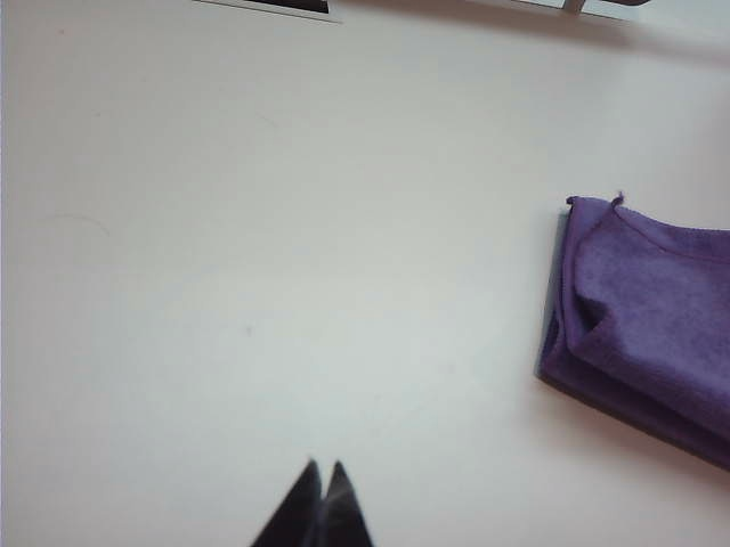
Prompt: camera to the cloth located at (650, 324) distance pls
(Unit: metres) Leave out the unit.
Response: 0.26

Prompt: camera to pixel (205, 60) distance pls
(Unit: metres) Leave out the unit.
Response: 0.38

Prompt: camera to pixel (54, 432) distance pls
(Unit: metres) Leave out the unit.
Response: 0.18

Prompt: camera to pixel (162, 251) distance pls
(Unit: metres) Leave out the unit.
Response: 0.25

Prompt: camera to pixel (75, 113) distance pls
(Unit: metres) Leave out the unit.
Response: 0.31

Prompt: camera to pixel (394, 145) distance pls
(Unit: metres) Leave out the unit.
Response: 0.35

